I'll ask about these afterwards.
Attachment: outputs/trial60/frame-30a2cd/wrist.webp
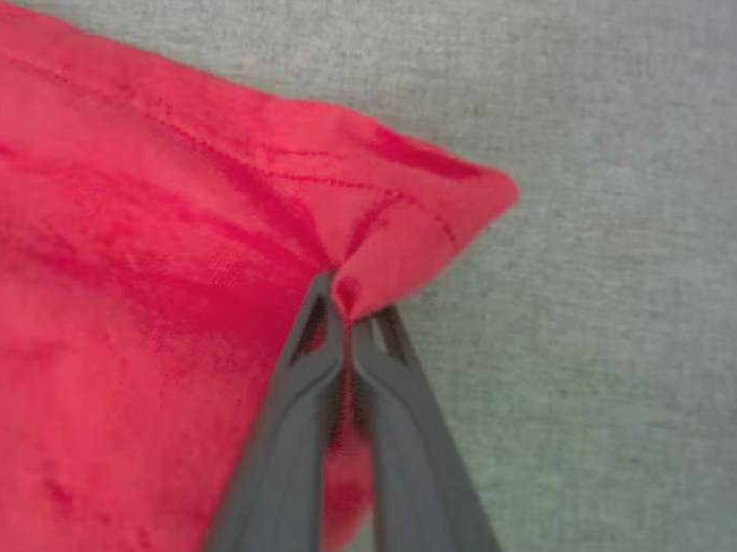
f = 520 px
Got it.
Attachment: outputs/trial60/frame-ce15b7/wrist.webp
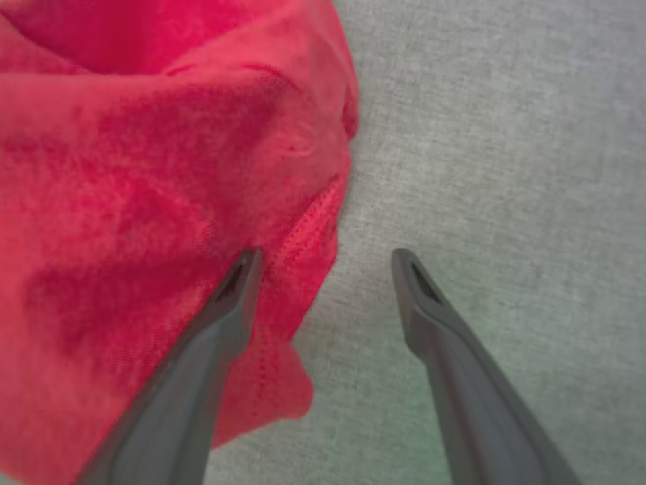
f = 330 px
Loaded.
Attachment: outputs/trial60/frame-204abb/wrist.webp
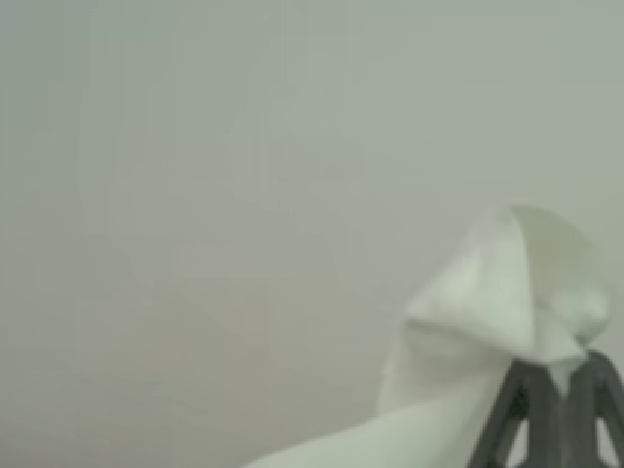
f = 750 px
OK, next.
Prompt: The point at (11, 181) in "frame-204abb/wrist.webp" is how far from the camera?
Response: 324 mm

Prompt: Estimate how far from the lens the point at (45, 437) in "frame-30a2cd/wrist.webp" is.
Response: 128 mm

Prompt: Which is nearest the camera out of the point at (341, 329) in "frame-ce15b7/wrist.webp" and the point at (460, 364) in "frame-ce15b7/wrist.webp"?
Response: the point at (460, 364) in "frame-ce15b7/wrist.webp"

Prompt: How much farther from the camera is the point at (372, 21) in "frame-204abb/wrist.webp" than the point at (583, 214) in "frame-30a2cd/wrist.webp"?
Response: 117 mm

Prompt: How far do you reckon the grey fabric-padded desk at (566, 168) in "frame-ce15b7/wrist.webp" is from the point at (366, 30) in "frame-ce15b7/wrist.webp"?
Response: 86 mm

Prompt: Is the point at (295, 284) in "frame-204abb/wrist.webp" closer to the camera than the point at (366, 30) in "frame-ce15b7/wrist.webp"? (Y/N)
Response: N

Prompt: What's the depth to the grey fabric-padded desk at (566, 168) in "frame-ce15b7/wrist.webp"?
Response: 109 mm

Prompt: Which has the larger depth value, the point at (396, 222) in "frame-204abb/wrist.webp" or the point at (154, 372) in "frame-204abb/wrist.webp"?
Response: the point at (154, 372) in "frame-204abb/wrist.webp"

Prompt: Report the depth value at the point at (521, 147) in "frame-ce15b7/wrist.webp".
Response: 110 mm

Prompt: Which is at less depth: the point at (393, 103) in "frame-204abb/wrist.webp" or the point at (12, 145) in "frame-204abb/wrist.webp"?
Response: the point at (393, 103) in "frame-204abb/wrist.webp"

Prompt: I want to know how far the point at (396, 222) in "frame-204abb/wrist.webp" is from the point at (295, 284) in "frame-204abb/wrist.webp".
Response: 48 mm

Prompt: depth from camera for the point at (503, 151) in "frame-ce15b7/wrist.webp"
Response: 111 mm

